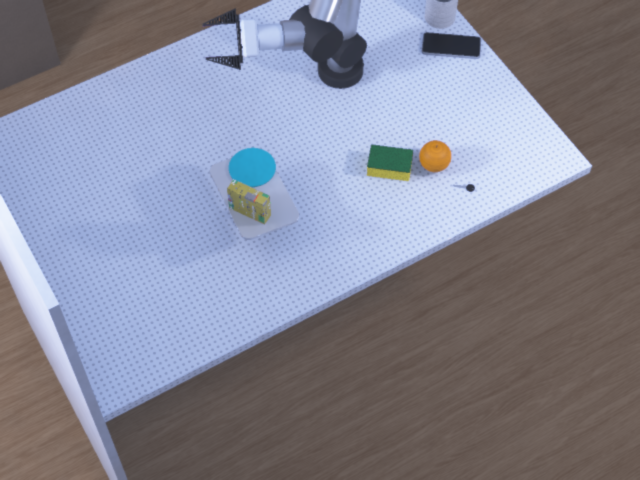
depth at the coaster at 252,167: 2.6 metres
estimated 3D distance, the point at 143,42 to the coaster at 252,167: 1.6 metres
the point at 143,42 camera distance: 4.0 metres
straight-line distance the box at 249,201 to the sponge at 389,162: 0.4 metres
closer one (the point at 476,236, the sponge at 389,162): the sponge at 389,162
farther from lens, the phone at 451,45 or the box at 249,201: the phone
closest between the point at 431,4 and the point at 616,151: the point at 431,4
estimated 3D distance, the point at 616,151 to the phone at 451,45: 1.1 metres
